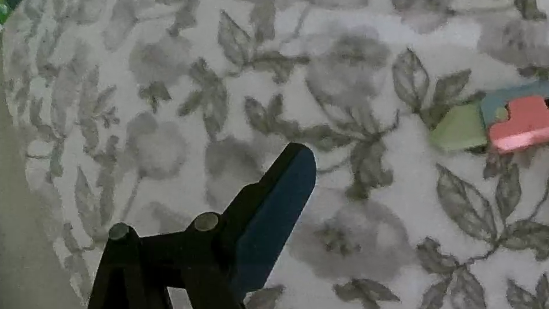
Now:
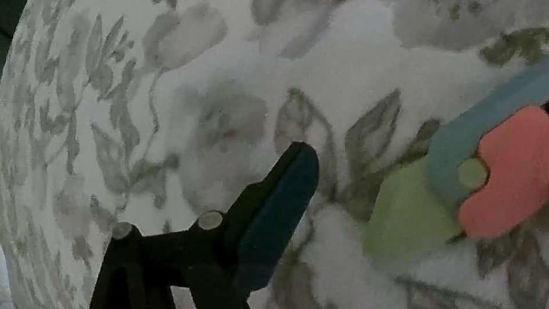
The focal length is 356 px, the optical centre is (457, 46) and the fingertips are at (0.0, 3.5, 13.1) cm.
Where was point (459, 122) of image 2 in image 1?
[500, 92]
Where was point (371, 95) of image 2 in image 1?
[456, 67]
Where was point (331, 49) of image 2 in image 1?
[438, 38]
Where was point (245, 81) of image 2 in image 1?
[380, 33]
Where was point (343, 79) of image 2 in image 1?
[441, 55]
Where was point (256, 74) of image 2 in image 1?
[388, 33]
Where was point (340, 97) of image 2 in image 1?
[437, 62]
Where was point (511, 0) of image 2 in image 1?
[540, 50]
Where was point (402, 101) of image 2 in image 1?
[470, 76]
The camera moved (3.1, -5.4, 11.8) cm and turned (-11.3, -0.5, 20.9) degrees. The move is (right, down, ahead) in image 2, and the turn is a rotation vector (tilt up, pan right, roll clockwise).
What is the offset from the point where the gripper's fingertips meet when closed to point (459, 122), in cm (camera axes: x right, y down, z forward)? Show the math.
Match in image 1: (500, 92)
Lens distortion: small
With the camera's turn undone = (500, 92) rotated by (11.3, 0.5, -20.9) degrees = (504, 4)
Disparity in y = 4 − 122 = -118 px
Pixels from centre = 4 − 46 = -42 px
Depth = (focal length × move down − pixels from centre × move ahead) ÷ disparity = (356 × (-5.4) − (-42) × 11.8) ÷ (-118) = (-1922.4 − (-495.6)) ÷ (-118) = -1426.8 ÷ (-118) = 12.1 cm
Right of the camera = (x − centre x) × depth ÷ focal length = (459 − 457) × 12.1 ÷ 356 = 0.1 cm
Down from the camera = (y − centre y) × depth ÷ focal length = (122 − 46) × 12.1 ÷ 356 = 2.6 cm
Offset = (right, down, depth) − fingertips = (0.1, 2.6, 12.1) − (0.0, 3.5, 13.1) = (0.1, -0.9, -1.0) cm
Would closing now pinch that exact spot? maybe
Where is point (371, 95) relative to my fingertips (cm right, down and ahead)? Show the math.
Match in image 1: (456, 67)
Lens distortion: small
With the camera's turn undone = (456, 67) rotated by (11.3, 0.5, -20.9) degrees = (454, -4)
Disparity in y = -4 − 95 = -99 px
Pixels from centre = -4 − 46 = -50 px
Depth = (focal length × move down − pixels from centre × move ahead) ÷ disparity = (356 × (-5.4) − (-50) × 11.8) ÷ (-99) = (-1922.4 − (-590)) ÷ (-99) = -1332.4 ÷ (-99) = 13.5 cm
Right of the camera = (x − centre x) × depth ÷ focal length = (371 − 457) × 13.5 ÷ 356 = -3.3 cm
Down from the camera = (y − centre y) × depth ÷ focal length = (95 − 46) × 13.5 ÷ 356 = 1.9 cm
Offset = (right, down, depth) − fingertips = (-3.3, 1.9, 13.5) − (0.0, 3.5, 13.1) = (-3.3, -1.6, 0.4) cm
Would closing now pinch that exact spot? maybe
